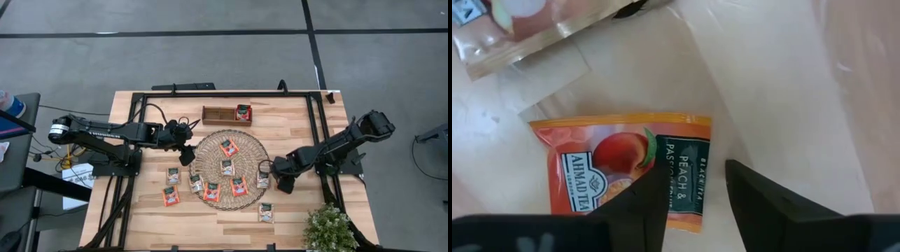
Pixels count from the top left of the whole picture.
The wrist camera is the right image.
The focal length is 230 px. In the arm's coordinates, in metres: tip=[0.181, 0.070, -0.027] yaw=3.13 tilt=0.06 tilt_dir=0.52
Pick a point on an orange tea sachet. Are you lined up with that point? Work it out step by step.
Orange tea sachet: at (613, 174)
Where the gripper would land: (698, 166)
Gap right in the image ≈ -0.034 m
Gap up in the image ≈ 0.008 m (measured in the arm's xy plane; from this camera angle, the point appears below the landing spot)
Image right, in the arm's axes = (cos(yaw), sin(yaw)) = (cos(3.13), sin(3.13)) = (-1.000, 0.012)
Image up, in the arm's axes = (-sin(yaw), cos(yaw)) = (-0.012, -1.000)
Move = gap right * image right + gap up * image up = -0.034 * (-1.000, 0.012) + 0.008 * (-0.012, -1.000) = (0.034, -0.008) m
New position = tip + move = (0.181, 0.070) + (0.034, -0.008) = (0.215, 0.062) m
Distance to move = sqrt(0.034^2 + (-0.008)^2) = 0.035 m
Lined up (within 0.02 m)? 0.035 >= 0.02, so no
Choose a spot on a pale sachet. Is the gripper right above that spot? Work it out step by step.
Pale sachet: at (515, 28)
Where the gripper would land: (698, 166)
Gap right in the image ≈ -0.064 m
Gap up in the image ≈ 0.060 m
Image right, in the arm's axes = (cos(yaw), sin(yaw)) = (cos(3.13), sin(3.13)) = (-1.000, 0.012)
Image up, in the arm's axes = (-sin(yaw), cos(yaw)) = (-0.012, -1.000)
Move = gap right * image right + gap up * image up = -0.064 * (-1.000, 0.012) + 0.060 * (-0.012, -1.000) = (0.063, -0.061) m
New position = tip + move = (0.181, 0.070) + (0.063, -0.061) = (0.244, 0.009) m
Distance to move = sqrt(0.063^2 + (-0.061)^2) = 0.088 m
Lined up (within 0.02 m)? 0.088 >= 0.02, so no
